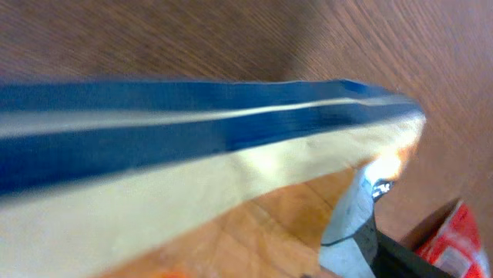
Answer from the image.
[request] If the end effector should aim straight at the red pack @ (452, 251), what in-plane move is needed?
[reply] right: 20.8 centimeters and down: 13.5 centimeters
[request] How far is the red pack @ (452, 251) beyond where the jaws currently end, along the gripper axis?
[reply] approx. 10.9 centimeters
